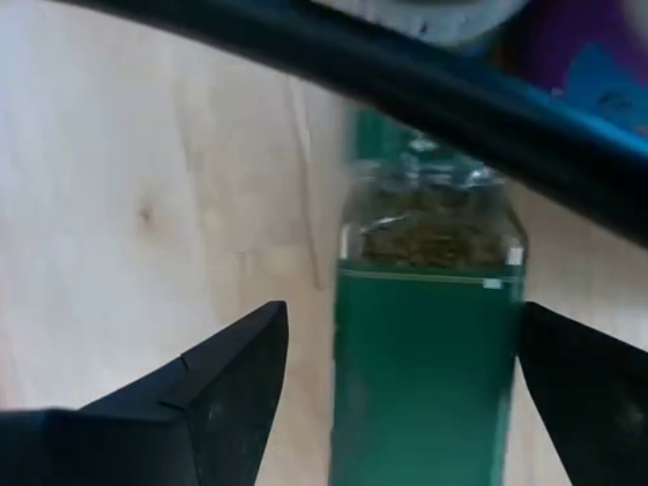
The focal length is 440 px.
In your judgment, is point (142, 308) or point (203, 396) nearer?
point (203, 396)

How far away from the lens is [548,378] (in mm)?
85

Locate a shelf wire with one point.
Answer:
(462, 108)

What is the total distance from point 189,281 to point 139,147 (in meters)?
0.059

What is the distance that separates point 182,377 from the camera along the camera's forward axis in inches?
2.70

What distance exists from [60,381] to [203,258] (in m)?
0.086

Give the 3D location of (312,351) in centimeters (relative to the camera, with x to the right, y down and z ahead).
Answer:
(-0.5, 4.7, 18.9)

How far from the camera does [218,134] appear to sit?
18.1cm

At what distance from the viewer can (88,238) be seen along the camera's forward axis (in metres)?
0.191

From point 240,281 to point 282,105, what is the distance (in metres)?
0.075

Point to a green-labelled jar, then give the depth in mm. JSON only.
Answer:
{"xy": [428, 339], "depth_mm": 97}

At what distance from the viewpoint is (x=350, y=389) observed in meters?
0.101

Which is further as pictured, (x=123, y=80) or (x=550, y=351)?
(x=123, y=80)

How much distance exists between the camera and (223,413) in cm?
7.0

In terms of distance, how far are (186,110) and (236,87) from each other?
0.074ft

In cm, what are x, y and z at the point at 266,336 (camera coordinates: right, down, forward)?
(-1.1, 1.9, 8.9)

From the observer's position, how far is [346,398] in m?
0.102

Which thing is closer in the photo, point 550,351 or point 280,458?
point 550,351

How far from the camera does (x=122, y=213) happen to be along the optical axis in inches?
7.42
